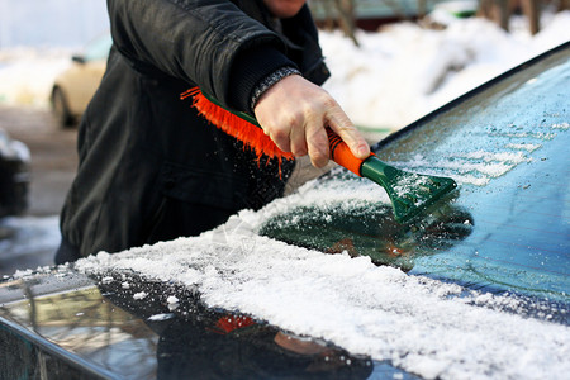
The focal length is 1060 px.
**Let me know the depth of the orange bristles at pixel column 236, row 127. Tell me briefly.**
142 cm from the camera.

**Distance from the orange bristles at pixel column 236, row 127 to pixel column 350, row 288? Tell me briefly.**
About 38 cm.

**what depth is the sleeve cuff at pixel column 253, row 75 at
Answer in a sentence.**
The depth is 125 cm.

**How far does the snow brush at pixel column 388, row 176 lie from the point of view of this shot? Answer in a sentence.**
The snow brush at pixel column 388, row 176 sits about 122 cm away.

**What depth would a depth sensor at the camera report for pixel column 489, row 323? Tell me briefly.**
Estimated at 103 cm.

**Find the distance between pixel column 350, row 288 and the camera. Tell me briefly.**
Close to 112 cm.

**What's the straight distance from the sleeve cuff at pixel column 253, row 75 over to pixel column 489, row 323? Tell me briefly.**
42 cm

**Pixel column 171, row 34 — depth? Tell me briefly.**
Roughly 134 cm.

